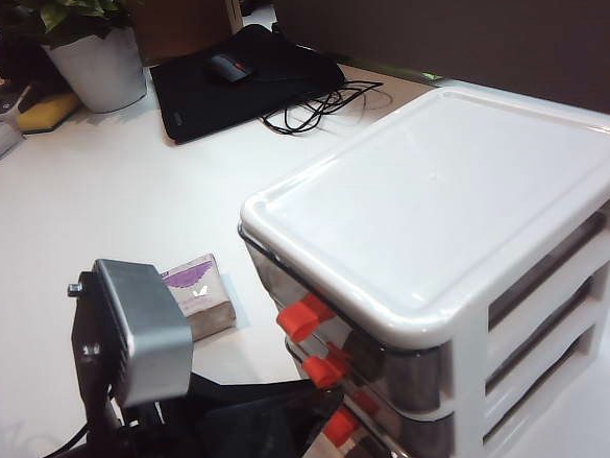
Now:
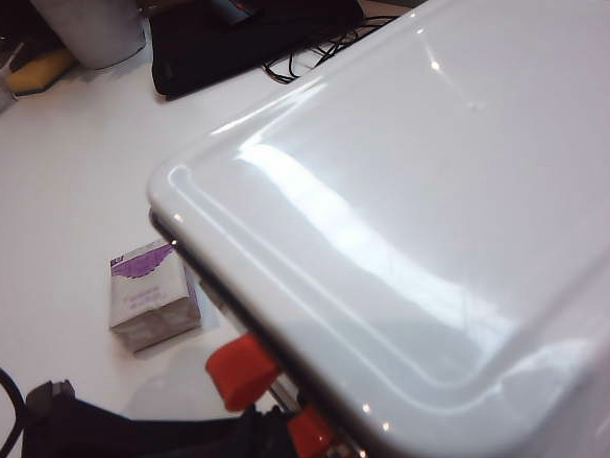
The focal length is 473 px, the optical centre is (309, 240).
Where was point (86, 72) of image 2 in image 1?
[91, 115]
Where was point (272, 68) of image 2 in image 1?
[269, 120]
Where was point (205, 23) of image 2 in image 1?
[206, 78]
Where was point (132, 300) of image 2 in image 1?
[184, 304]
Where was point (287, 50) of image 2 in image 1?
[281, 106]
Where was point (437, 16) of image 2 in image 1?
[424, 110]
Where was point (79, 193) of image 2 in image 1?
[107, 222]
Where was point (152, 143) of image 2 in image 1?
[169, 181]
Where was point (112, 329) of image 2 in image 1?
hidden
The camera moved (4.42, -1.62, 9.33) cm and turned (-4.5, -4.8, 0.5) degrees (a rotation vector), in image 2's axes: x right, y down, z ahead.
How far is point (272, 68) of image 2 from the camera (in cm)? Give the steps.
Match in image 1: (269, 120)
Lens distortion: small
Corrected for the turn = (269, 120) rotated by (4.5, 4.8, -0.5) degrees = (307, 80)
Disparity in x = 307 - 272 = 35 px
Pixels from centre = 307 - 309 = -2 px
Depth = (focal length · move right - pixels from centre · move ahead) / disparity = (473 · 4.42 - (-2) · 9.33) / 35 = (2090.66 - (-18.66)) / 35 = 2109.32 / 35 = 60.3 cm
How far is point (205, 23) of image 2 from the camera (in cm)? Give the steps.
Match in image 1: (206, 78)
Lens distortion: small
Corrected for the turn = (206, 78) rotated by (4.5, 4.8, -0.5) degrees = (243, 39)
Disparity in x = 243 - 205 = 38 px
Pixels from centre = 243 - 309 = -66 px
Depth = (focal length · move right - pixels from centre · move ahead) / disparity = (473 · 4.42 - (-66) · 9.33) / 38 = (2090.66 - (-615.78)) / 38 = 2706.44 / 38 = 71.2 cm
